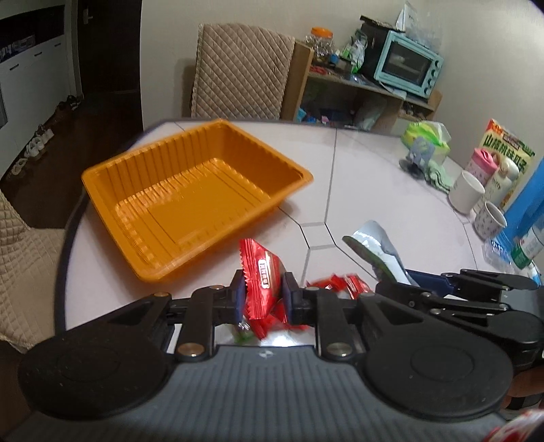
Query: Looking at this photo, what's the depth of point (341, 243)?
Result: The z-distance from the camera to point (341, 243) is 0.378 m.
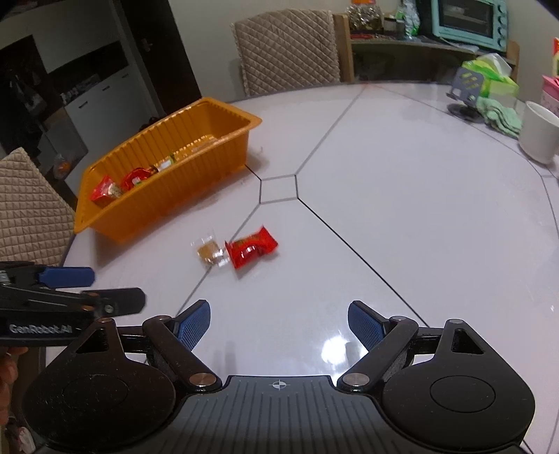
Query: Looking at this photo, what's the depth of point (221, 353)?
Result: The z-distance from the camera to point (221, 353) is 0.201 m.
